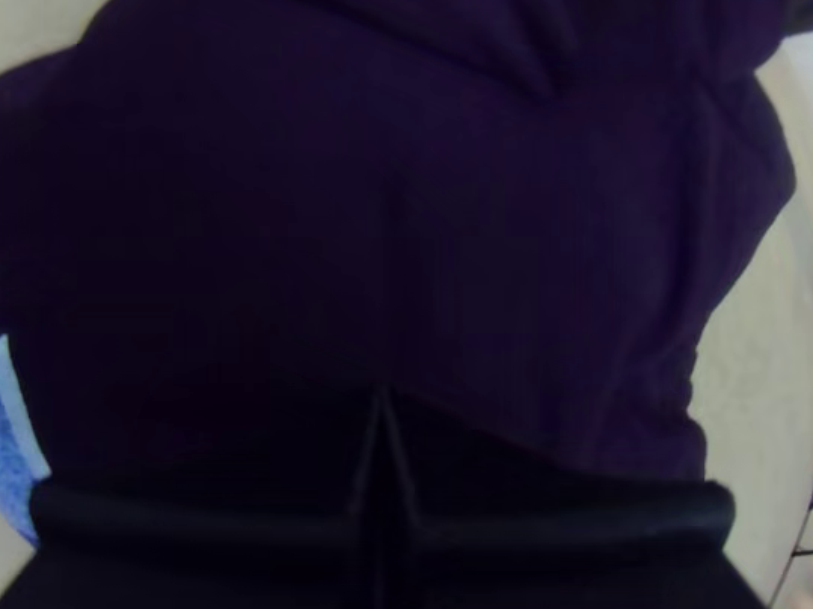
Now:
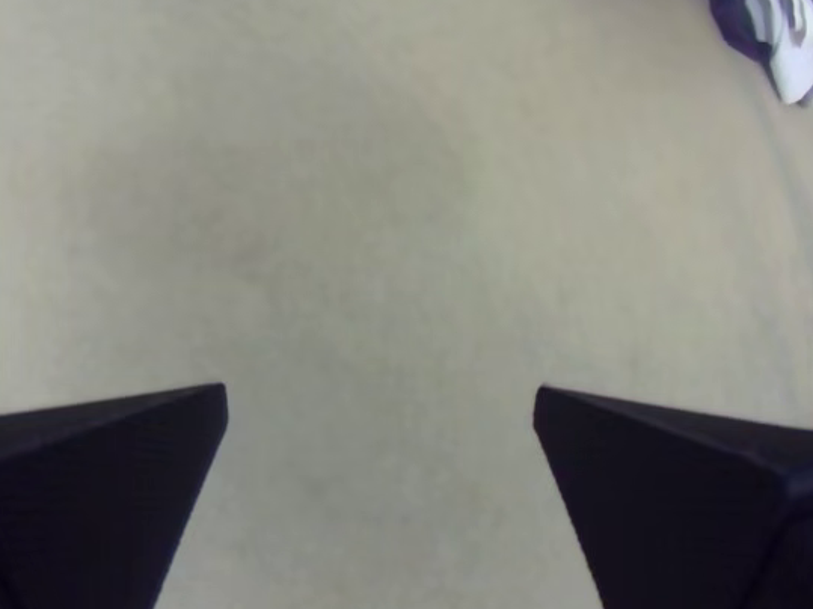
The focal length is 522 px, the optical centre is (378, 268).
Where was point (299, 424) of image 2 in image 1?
out of view
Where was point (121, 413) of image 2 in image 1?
on the gripper
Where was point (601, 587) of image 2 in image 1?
on the gripper
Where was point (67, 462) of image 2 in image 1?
on the gripper
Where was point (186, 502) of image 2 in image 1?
on the gripper
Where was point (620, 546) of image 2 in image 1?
on the gripper
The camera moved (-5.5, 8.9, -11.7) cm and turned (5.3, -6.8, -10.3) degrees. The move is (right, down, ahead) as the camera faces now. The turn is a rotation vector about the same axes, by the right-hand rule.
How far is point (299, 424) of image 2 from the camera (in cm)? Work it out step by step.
Match in image 1: out of view, so can't triangulate
Depth by eye ≈ 21.9 cm
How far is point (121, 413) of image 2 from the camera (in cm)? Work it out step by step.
Match in image 1: it moves with the camera, so can't triangulate
Depth by eye ≈ 6.8 cm
